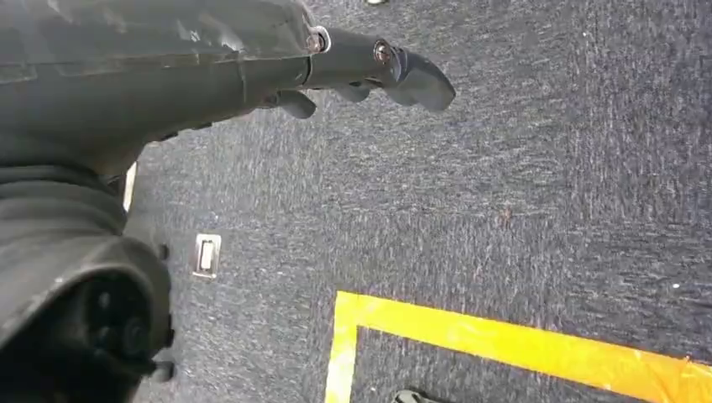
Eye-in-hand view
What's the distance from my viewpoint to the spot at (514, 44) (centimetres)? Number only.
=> 61.7
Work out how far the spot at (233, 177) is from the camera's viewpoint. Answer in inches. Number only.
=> 38.7
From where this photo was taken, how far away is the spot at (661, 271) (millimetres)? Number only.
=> 455
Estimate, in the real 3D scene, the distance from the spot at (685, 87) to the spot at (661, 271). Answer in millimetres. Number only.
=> 245
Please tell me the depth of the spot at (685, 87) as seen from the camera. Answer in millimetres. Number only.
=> 477
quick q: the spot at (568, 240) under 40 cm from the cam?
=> no
